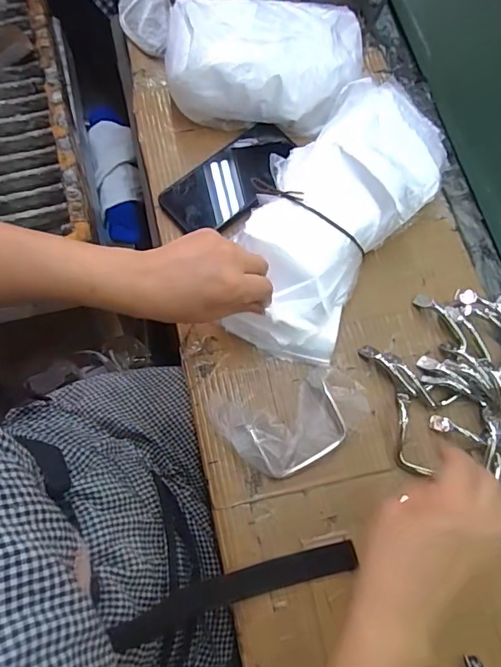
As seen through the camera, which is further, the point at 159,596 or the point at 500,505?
the point at 159,596

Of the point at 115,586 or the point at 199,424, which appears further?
the point at 199,424

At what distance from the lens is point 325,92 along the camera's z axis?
525 millimetres

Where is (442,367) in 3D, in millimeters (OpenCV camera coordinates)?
(188, 33, 464)

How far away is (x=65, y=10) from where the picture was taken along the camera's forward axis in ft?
3.155

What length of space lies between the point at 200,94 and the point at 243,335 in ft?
0.879

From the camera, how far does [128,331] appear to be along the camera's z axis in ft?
3.470

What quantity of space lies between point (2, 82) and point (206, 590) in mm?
776

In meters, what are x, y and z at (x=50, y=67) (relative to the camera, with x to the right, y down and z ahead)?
(-0.299, -0.398, 0.706)

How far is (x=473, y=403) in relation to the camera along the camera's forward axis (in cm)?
46.4

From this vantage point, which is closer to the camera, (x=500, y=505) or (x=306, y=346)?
(x=500, y=505)

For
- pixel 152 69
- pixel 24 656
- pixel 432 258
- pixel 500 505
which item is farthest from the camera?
pixel 152 69

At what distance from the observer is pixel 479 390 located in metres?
0.459

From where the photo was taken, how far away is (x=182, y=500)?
0.488m

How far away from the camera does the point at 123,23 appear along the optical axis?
2.001ft

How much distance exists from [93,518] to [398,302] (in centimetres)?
35.3

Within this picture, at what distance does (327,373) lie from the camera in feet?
1.528

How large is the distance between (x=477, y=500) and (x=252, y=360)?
0.775ft

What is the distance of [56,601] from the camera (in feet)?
0.777

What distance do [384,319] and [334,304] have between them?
0.204ft

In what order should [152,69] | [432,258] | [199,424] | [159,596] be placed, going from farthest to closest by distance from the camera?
[152,69] → [432,258] → [199,424] → [159,596]

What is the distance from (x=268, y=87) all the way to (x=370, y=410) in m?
0.360

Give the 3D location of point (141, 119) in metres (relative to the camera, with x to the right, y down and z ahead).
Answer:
(-0.131, -0.259, 0.568)
